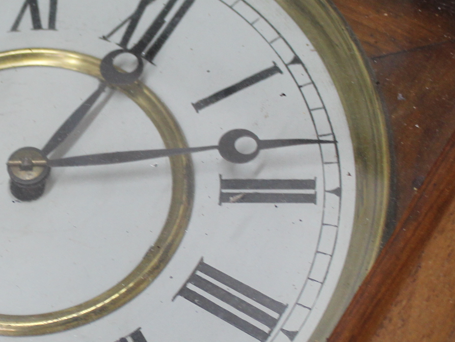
**Depth estimate for the inner brass ring on dial near (38, 319), please. (Unit: metres) Return JSON.**
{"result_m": 0.485}

**How far into the scene is the white clock dial near (33, 252), counting from the camera, in metres? Return JSON.**
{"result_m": 0.495}

**Camera distance of the clock hand near (221, 147), in metres? Return JSON.**
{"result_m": 0.496}

